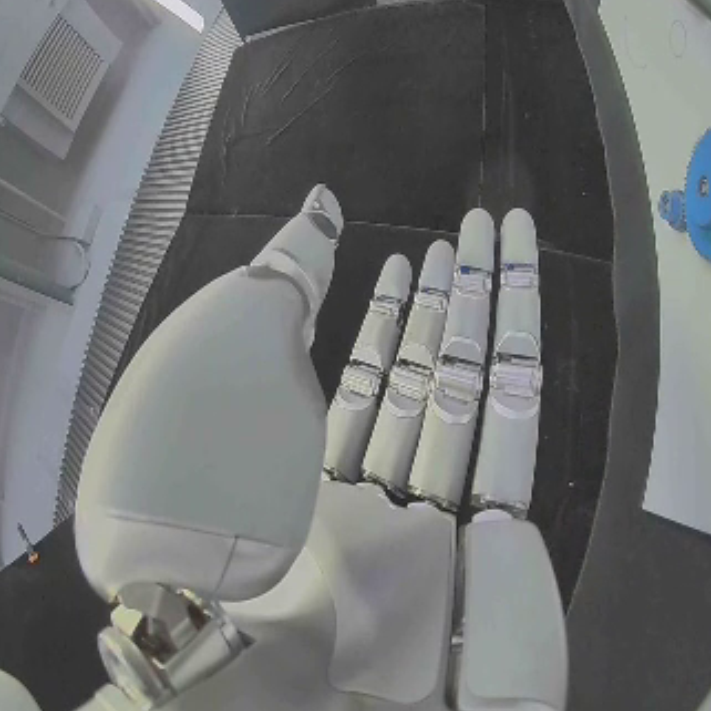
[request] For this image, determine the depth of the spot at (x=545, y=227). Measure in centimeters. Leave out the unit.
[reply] 60.9
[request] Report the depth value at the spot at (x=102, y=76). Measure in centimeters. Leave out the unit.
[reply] 104.5
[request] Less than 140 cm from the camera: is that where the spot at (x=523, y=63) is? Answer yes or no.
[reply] yes
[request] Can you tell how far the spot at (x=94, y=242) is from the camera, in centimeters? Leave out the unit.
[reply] 108.6
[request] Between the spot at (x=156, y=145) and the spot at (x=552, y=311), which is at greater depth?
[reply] spot at (x=156, y=145)
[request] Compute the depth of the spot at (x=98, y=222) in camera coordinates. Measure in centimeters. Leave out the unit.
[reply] 109.6
